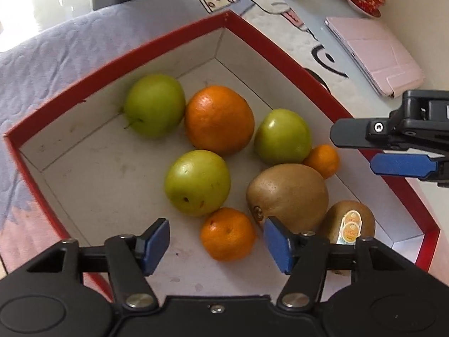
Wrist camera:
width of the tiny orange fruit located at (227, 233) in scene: 3.8 centimeters
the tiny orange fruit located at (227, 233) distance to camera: 17.7 centimeters
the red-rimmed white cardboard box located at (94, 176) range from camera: 19.5 centimeters
